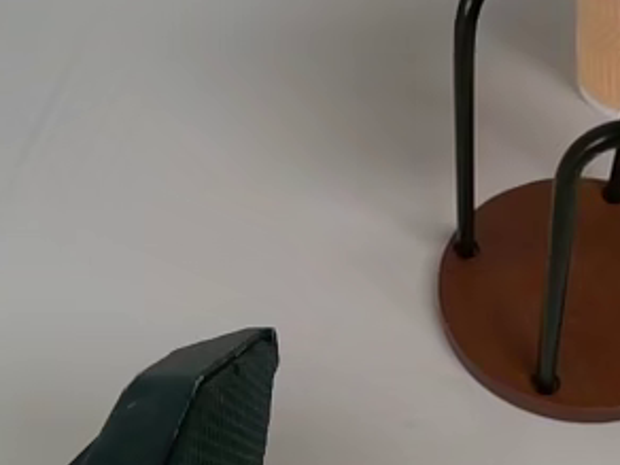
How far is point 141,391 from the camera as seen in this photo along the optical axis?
8.1 cm

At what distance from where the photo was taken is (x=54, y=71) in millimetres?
425

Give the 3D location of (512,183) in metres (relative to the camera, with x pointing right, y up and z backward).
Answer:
(0.083, 0.020, -0.336)

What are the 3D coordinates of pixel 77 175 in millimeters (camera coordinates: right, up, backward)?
(-99, 24, -378)

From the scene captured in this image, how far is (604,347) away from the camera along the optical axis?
10.72 inches

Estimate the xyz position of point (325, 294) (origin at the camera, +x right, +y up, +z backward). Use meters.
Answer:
(0.007, -0.023, -0.317)

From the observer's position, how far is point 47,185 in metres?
0.377

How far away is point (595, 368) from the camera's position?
0.268 metres

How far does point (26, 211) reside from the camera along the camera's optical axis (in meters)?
0.370

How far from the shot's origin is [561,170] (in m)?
0.200

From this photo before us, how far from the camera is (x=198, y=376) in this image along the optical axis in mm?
82

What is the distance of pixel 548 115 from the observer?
1.164 ft
